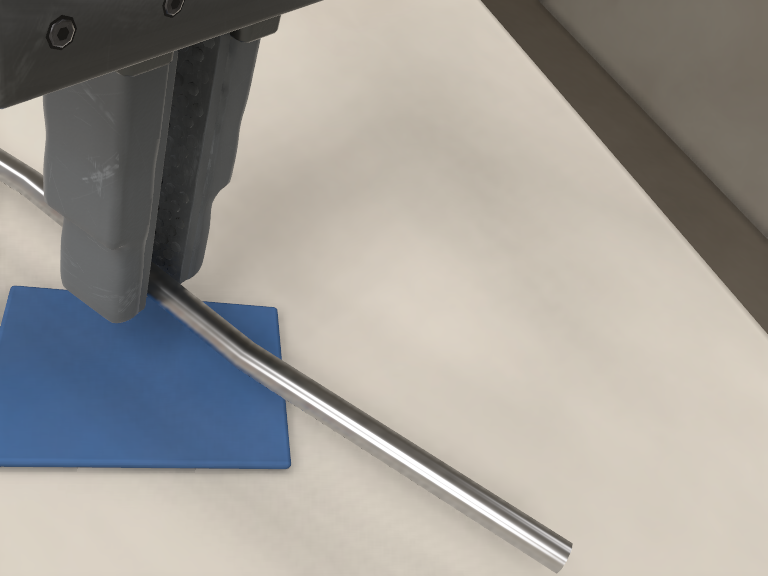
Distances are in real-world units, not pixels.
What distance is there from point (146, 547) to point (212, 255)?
0.348ft

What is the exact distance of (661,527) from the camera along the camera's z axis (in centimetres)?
22.6

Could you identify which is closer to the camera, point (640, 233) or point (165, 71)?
point (165, 71)

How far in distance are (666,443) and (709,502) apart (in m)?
0.023

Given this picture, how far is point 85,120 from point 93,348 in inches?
3.39

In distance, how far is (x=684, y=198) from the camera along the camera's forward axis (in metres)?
2.145

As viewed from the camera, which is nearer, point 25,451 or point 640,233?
point 25,451

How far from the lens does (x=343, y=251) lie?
272mm

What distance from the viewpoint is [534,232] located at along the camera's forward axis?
32.1 cm

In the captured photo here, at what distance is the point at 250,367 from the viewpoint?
177 millimetres

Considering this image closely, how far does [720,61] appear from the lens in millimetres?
2242

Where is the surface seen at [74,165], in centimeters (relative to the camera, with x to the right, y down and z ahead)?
(-6.4, -2.5, 14.9)

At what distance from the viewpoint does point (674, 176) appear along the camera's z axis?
222.9 cm

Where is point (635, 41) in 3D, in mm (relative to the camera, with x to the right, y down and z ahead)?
(892, -874, 2546)

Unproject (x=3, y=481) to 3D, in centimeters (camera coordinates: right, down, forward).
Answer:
(-9.2, 4.7, 17.4)

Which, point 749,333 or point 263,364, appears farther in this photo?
point 749,333

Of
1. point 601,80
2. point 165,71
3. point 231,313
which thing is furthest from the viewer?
point 601,80

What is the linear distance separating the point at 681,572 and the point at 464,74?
0.291m

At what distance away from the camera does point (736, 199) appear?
2.211 metres

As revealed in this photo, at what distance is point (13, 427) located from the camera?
7.14 inches

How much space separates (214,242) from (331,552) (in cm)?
11.8

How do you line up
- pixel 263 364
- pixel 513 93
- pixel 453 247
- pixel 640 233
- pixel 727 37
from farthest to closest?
pixel 727 37, pixel 513 93, pixel 640 233, pixel 453 247, pixel 263 364

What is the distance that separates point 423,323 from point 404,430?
0.159 ft
